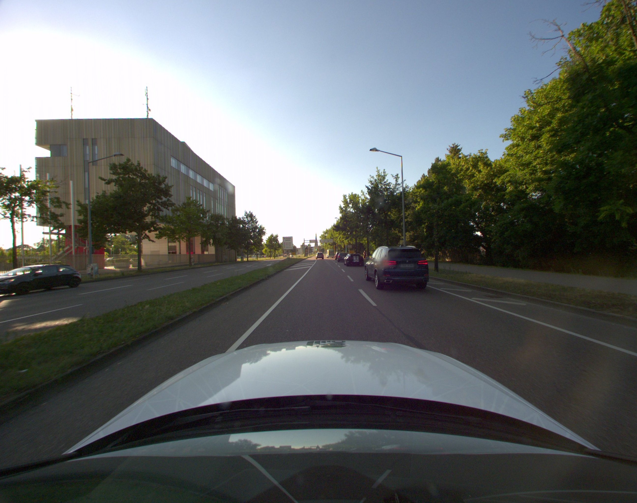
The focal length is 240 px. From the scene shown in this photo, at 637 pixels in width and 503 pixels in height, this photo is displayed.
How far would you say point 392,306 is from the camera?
659 centimetres

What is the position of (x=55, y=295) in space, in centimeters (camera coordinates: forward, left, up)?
(1070, 1201, -203)

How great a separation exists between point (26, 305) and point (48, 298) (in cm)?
175

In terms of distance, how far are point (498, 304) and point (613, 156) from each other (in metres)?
3.95

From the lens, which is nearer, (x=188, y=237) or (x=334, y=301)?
(x=334, y=301)

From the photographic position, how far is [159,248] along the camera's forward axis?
58.7m

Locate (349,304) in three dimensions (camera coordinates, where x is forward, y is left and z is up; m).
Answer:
(6.88, -0.75, -1.55)

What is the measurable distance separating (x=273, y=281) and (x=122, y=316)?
8.00 metres

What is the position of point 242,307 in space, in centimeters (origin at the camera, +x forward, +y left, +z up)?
(660, 221, -157)

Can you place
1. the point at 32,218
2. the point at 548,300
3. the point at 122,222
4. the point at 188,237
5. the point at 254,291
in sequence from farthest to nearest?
the point at 188,237, the point at 122,222, the point at 32,218, the point at 254,291, the point at 548,300

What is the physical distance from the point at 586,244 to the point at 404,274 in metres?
13.3

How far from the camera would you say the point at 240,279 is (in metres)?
11.7

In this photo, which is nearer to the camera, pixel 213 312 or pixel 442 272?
pixel 213 312

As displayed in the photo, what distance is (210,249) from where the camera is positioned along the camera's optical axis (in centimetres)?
5903

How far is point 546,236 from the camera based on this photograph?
52.0 feet

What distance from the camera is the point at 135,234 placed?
86.2 feet

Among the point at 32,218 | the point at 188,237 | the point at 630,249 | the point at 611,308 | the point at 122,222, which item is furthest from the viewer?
the point at 188,237

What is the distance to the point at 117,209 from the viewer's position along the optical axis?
856 inches

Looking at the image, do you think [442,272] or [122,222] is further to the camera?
[122,222]

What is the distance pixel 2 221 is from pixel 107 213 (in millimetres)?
7444

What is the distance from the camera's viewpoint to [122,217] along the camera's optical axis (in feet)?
73.5

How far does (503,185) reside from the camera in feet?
67.5

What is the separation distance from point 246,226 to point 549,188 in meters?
54.9
